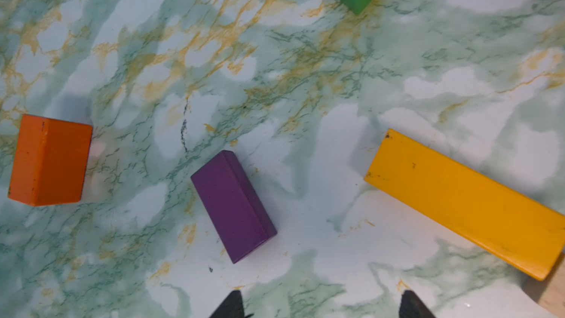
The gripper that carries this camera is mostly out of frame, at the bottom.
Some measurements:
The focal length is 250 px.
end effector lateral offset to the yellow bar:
right: 7 cm
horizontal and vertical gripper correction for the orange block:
left: 19 cm / up: 1 cm
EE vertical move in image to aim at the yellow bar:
up
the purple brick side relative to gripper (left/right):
left
